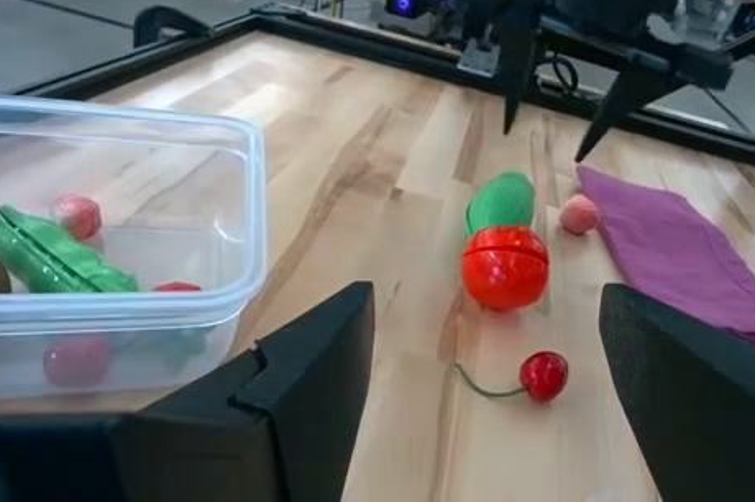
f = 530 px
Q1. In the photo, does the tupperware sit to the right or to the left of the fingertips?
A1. Left.

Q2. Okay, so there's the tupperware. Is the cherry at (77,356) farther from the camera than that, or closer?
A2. Closer.

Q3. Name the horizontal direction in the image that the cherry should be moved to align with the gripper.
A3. Right.

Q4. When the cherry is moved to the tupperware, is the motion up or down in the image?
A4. Up.

